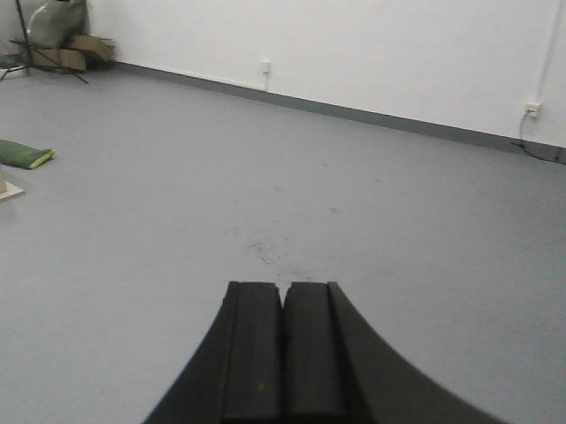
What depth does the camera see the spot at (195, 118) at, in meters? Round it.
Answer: 3.3 m
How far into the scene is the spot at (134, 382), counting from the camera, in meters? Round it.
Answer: 1.2 m
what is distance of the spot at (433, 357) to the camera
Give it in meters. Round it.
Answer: 1.3 m
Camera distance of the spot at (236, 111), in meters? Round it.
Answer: 3.4 m
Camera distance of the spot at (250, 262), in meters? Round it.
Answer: 1.7 m
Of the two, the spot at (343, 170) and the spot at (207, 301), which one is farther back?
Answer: The spot at (343, 170)
